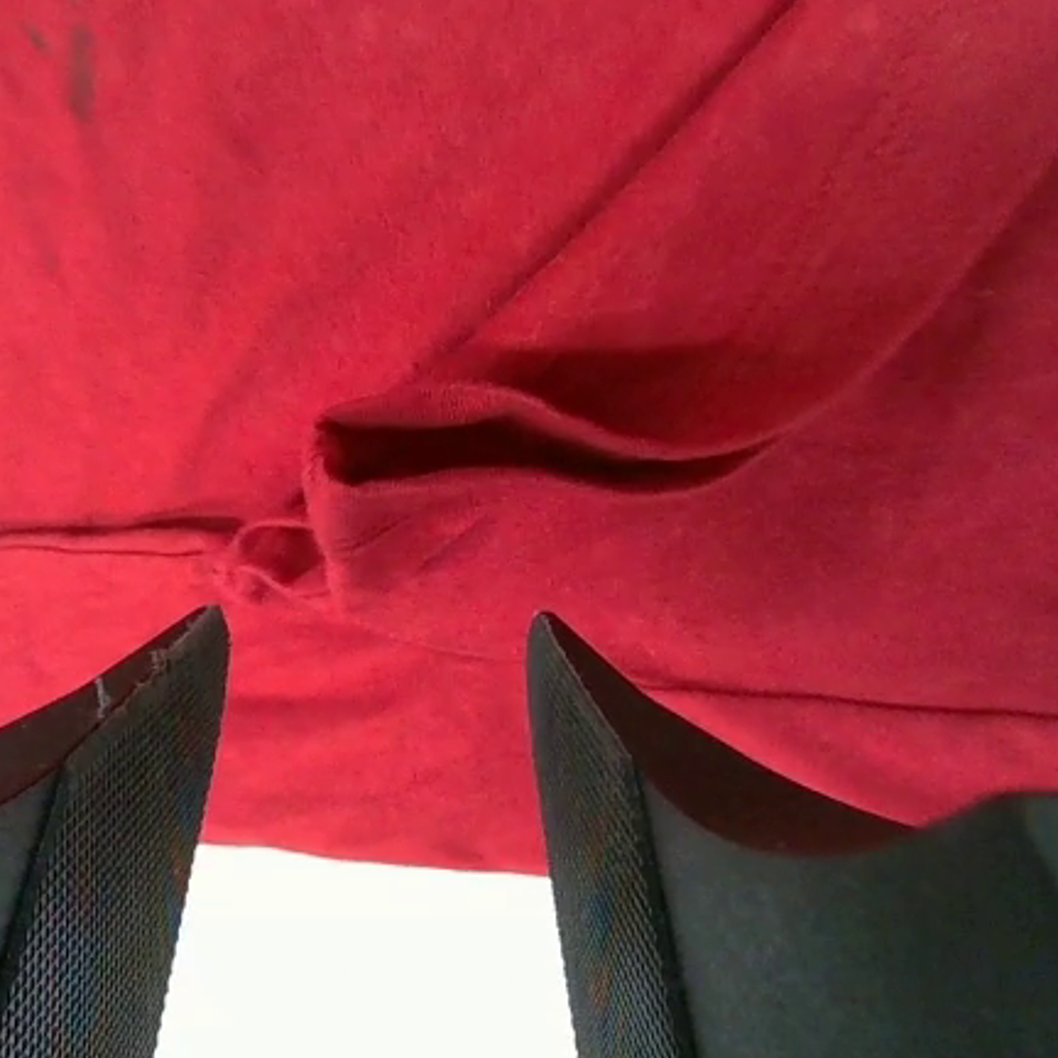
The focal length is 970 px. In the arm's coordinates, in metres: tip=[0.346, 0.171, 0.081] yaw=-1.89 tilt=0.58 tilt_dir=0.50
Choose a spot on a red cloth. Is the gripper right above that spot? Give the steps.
Red cloth: at (385, 295)
Where the gripper would land: (498, 496)
Gap right in the image ~ -0.031 m
Gap up in the image ~ 0.033 m
Image right, in the arm's axes = (cos(yaw), sin(yaw)) = (cos(-1.89), sin(-1.89)) = (-0.314, -0.949)
Image up, in the arm's axes = (-sin(yaw), cos(yaw)) = (0.949, -0.314)
Move = gap right * image right + gap up * image up = -0.031 * (-0.314, -0.949) + 0.033 * (0.949, -0.314) = (0.041, 0.019) m
Goal = tip + move = (0.346, 0.171) + (0.041, 0.019) = (0.387, 0.190) m
Length of the move = sqrt(0.041**2 + 0.019**2) = 0.045 m
Lined up (within 0.02 m)? 0.045 >= 0.02, so no
